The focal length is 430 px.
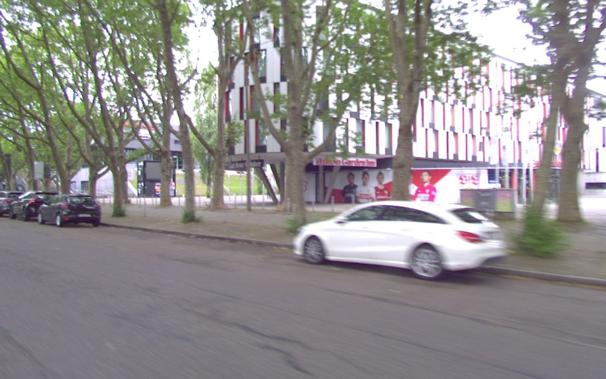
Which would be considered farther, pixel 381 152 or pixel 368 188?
pixel 368 188

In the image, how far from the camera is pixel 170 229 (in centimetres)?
1854

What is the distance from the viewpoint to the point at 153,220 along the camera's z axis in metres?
24.3

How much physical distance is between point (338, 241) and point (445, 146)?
133 ft

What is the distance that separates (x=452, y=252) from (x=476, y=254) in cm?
38

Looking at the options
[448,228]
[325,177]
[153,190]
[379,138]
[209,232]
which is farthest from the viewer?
[153,190]

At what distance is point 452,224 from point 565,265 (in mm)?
3018

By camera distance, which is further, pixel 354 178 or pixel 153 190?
pixel 153 190

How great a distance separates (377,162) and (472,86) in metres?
19.5

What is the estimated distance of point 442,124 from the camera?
46560mm

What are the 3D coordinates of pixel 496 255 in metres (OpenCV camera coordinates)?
(3.33, 1.11, 7.27)

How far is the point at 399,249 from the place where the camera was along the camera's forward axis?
789cm

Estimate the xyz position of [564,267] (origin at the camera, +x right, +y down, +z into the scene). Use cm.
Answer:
(523, 150, 844)

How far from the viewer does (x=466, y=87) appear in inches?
923

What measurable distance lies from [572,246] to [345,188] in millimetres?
35762

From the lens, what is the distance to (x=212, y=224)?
787 inches

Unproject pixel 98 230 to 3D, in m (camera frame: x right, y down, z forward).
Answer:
(-9.86, 1.89, 20.94)

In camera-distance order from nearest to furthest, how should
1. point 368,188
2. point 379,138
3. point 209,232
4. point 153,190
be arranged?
point 209,232
point 379,138
point 368,188
point 153,190

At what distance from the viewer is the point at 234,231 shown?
1686 centimetres

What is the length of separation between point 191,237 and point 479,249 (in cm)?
1137

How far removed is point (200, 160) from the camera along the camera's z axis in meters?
70.8

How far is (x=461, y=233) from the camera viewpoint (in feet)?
23.8

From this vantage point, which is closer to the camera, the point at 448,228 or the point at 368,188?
the point at 448,228
